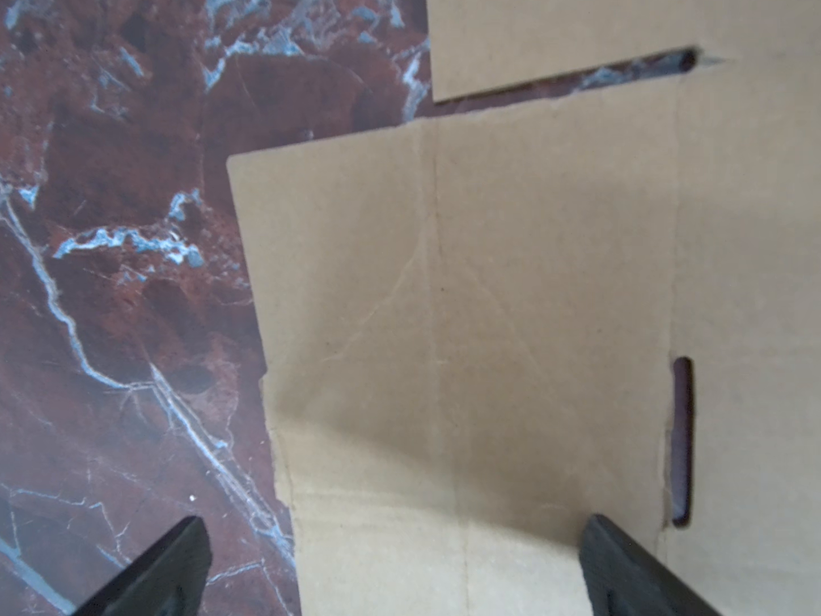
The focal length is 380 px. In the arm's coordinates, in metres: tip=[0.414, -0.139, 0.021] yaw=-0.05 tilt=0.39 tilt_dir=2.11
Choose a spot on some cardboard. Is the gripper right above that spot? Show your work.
Cardboard: at (511, 33)
Spot straight below the gripper: (400, 510)
Offset right in the image: about 0.025 m
Offset up in the image: about 0.110 m
Image right, in the arm's axes = (cos(yaw), sin(yaw)) = (cos(-0.05), sin(-0.05)) = (0.999, -0.050)
Image up, in the arm's axes = (-sin(yaw), cos(yaw)) = (0.050, 0.999)
Move = offset right * image right + offset up * image up = 0.025 * (0.999, -0.050) + 0.110 * (0.050, 0.999) = (0.030, 0.109) m
Target = tip + move = (0.414, -0.139) + (0.030, 0.109) = (0.444, -0.030) m
Length of the move = sqrt(0.030^2 + 0.109^2) = 0.113 m
Lined up (within 0.02 m)? 0.113 >= 0.02, so no
